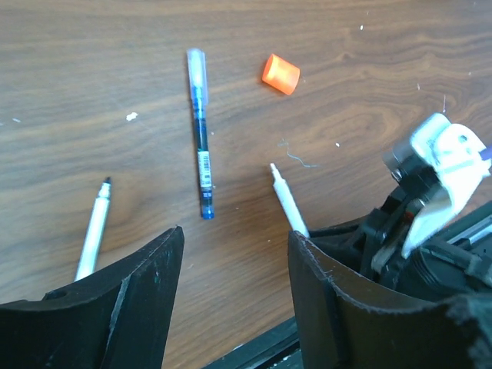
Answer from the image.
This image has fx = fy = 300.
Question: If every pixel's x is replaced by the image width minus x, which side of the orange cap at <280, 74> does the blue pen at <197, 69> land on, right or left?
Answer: right

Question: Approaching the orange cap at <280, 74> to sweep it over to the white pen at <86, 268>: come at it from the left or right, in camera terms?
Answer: right

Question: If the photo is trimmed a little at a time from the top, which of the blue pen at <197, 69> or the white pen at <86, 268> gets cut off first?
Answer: the blue pen

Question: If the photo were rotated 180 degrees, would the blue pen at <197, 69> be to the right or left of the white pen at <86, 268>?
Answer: left

